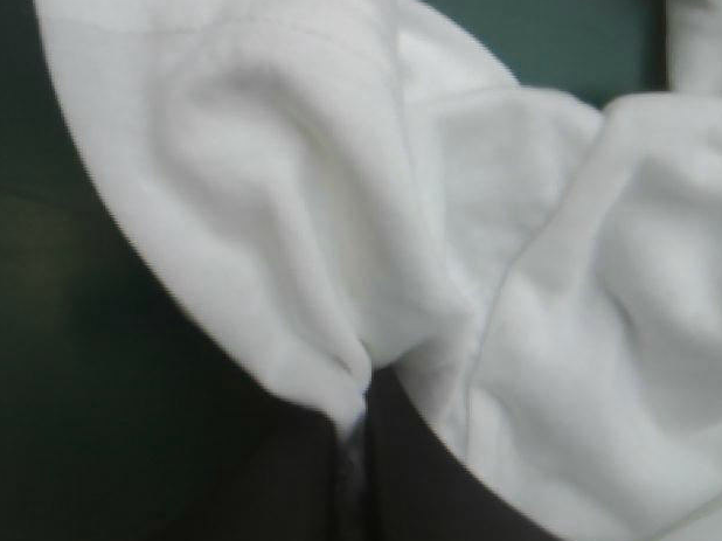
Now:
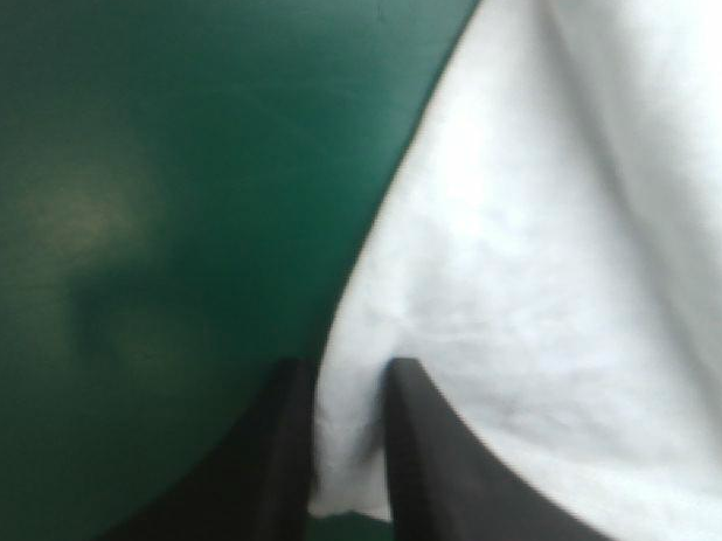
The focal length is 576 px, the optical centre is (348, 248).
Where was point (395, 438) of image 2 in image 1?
on the gripper
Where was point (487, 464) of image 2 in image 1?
on the gripper
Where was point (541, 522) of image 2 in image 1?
on the gripper
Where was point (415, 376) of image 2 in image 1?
on the gripper
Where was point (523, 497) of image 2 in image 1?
on the gripper
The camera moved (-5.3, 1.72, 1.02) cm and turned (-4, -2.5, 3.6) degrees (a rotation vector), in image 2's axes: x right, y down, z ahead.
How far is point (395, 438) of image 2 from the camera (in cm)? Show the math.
In image 1: it moves with the camera, so can't triangulate
Depth by eye ≈ 10.2 cm
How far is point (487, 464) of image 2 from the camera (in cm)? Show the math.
In image 1: it moves with the camera, so can't triangulate
Depth by eye ≈ 7.8 cm
